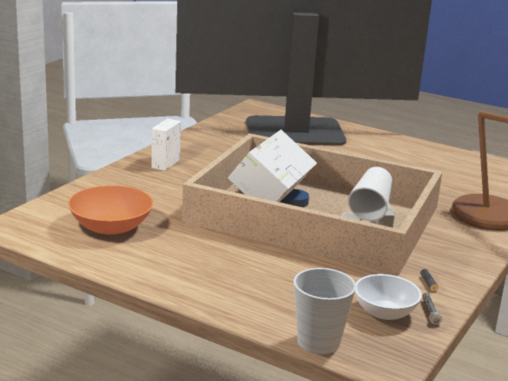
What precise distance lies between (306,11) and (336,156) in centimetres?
38.5

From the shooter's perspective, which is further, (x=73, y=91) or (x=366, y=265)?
(x=73, y=91)

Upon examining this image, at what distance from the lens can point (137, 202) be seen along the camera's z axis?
1588 mm

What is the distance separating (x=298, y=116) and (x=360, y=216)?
508 millimetres

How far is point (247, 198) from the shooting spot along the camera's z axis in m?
1.516

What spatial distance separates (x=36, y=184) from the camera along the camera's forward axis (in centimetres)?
273.8

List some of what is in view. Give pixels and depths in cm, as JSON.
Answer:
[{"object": "monitor", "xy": [302, 55], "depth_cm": 195.0}, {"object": "cup", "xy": [370, 199], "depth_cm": 158.4}]

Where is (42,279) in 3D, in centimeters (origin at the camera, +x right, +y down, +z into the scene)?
(-68.4, 28.9, 285.3)

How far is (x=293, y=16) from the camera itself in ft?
6.312

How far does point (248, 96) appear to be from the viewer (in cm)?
474.4

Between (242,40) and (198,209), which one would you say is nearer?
(198,209)

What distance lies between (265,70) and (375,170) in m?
0.514

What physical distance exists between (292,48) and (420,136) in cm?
247.7

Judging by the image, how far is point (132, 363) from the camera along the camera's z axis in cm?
246.3

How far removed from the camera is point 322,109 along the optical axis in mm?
4605

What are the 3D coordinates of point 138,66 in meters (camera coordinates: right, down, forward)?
(-0.376, -0.404, 2.872)

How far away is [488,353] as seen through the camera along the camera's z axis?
2.608 metres

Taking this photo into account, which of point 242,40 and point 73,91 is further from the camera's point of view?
point 73,91
